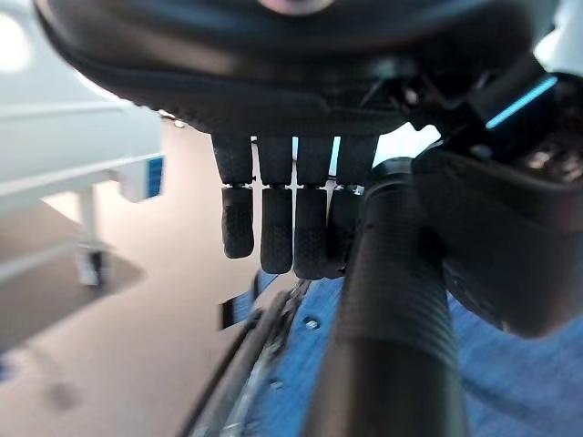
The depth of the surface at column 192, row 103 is 6 cm.
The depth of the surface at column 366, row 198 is 8 cm.
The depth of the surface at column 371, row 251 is 6 cm.
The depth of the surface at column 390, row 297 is 5 cm.
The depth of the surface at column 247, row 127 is 7 cm.
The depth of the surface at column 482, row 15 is 4 cm.
